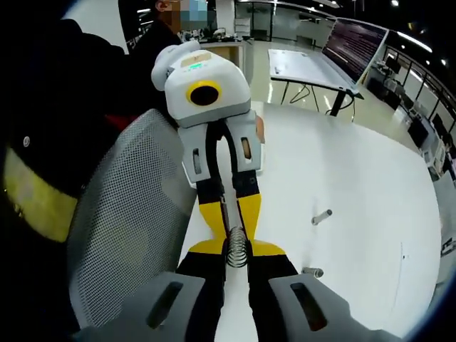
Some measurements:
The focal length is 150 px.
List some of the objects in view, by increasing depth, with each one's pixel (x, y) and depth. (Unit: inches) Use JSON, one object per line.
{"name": "small metal cylinder", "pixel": [317, 272], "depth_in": 6.2}
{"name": "small metal cylinder", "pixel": [315, 220], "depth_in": 9.4}
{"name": "white table", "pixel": [286, 66], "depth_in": 13.5}

